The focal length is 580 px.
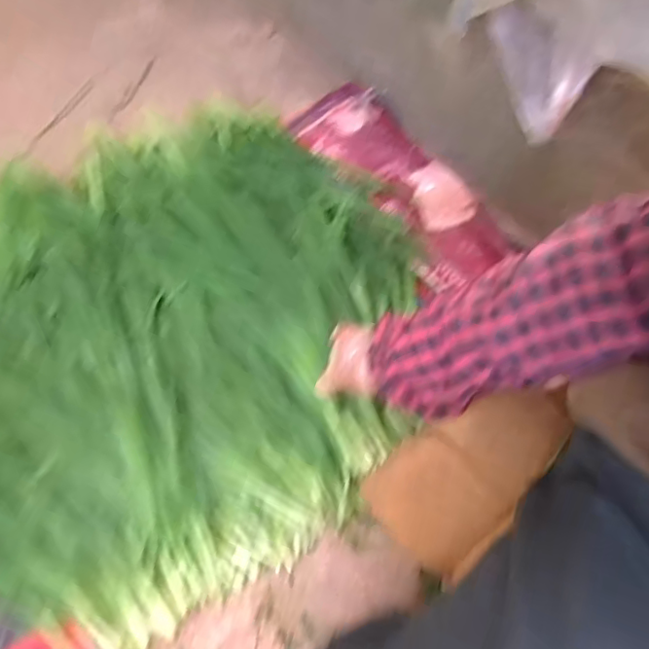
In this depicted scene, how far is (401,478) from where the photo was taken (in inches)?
21.12

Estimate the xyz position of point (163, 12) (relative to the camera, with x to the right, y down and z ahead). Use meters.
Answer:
(-0.316, -0.615, 1.111)

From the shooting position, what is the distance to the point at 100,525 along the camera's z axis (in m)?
0.65

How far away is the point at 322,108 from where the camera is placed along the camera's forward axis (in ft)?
3.23

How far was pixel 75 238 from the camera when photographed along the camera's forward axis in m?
0.69

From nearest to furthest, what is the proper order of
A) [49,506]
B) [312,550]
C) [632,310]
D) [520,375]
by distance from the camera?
1. [632,310]
2. [520,375]
3. [49,506]
4. [312,550]

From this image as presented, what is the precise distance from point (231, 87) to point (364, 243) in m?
0.44

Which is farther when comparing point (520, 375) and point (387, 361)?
point (387, 361)

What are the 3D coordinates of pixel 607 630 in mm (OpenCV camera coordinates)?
(141, 152, 296)

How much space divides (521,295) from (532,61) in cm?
34.7

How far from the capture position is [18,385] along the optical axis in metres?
0.65

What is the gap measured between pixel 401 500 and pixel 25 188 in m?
0.61

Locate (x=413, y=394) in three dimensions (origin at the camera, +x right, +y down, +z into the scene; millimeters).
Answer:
(79, 62, 521)

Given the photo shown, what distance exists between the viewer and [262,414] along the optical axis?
674 millimetres

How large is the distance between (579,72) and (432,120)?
1.150ft

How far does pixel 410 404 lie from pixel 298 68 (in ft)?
2.42

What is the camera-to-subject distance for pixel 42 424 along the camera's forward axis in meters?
0.64

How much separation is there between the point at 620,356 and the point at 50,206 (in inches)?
26.51

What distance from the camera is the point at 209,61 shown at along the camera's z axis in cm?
103.4

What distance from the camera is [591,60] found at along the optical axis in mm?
534

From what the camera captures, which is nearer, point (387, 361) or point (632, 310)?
point (632, 310)

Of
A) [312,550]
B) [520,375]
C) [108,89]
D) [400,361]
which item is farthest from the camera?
[108,89]
